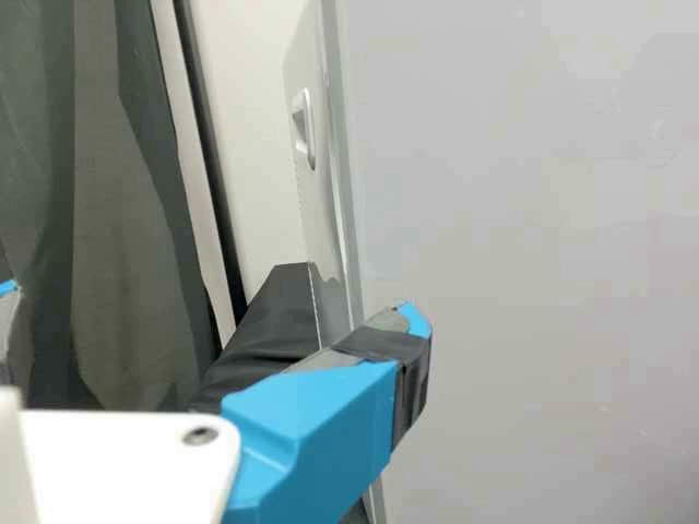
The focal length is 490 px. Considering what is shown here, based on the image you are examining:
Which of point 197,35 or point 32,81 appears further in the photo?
point 197,35

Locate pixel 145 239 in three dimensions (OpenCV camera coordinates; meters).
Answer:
(-0.419, -0.051, 1.023)

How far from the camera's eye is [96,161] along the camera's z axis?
0.917 meters

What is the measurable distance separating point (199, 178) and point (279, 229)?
15.22 inches

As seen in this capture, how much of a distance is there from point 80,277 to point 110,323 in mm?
112

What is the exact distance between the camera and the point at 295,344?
26.04 inches

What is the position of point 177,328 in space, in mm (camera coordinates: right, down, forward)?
(-382, 145, 1106)

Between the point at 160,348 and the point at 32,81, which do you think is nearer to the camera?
the point at 32,81

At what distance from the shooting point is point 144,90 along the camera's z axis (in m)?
1.026

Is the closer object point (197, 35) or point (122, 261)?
point (122, 261)

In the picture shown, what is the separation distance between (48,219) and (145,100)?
0.332m

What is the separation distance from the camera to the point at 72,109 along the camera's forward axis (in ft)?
2.844

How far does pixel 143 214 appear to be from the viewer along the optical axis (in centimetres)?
101.7

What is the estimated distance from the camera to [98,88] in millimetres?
909

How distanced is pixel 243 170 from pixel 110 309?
91.5 centimetres

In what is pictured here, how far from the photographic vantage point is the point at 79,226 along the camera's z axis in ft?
2.956

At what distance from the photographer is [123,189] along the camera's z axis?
97.4 centimetres

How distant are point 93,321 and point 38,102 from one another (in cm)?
39.9

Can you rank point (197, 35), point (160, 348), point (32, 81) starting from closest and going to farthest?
point (32, 81) < point (160, 348) < point (197, 35)

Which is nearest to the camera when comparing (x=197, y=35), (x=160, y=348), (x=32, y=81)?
(x=32, y=81)

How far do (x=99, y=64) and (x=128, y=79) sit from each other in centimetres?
8.0

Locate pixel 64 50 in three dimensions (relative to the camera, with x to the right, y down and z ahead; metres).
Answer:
(-0.480, -0.363, 0.845)

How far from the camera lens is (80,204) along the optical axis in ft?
2.948
